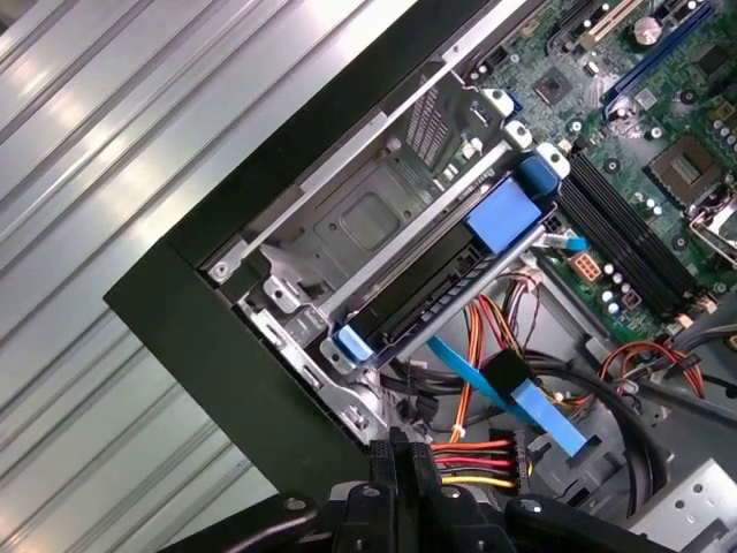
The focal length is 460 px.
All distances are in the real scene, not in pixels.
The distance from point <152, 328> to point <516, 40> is 0.309 metres.
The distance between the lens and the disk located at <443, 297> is 0.199 metres.
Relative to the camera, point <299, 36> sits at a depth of 0.349 metres.
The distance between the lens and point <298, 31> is 0.349 metres.
